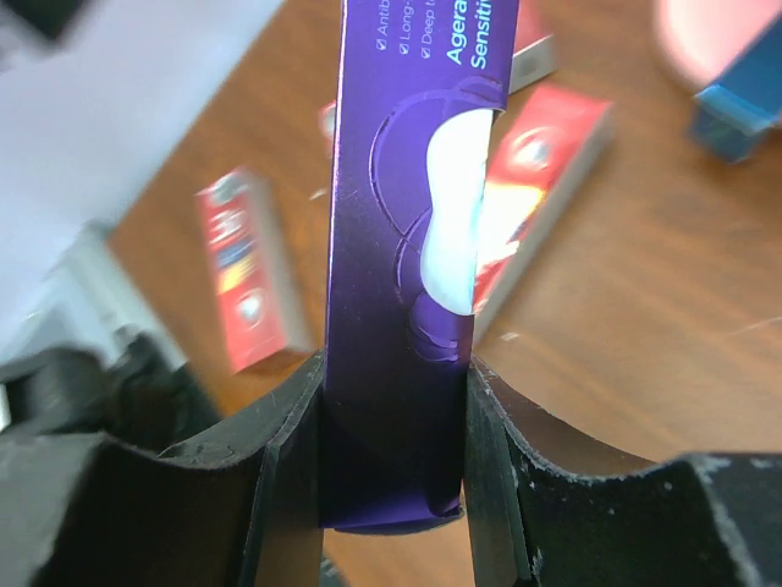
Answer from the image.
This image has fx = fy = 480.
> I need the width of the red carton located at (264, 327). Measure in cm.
7.0 centimetres
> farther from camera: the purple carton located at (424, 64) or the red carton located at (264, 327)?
the red carton
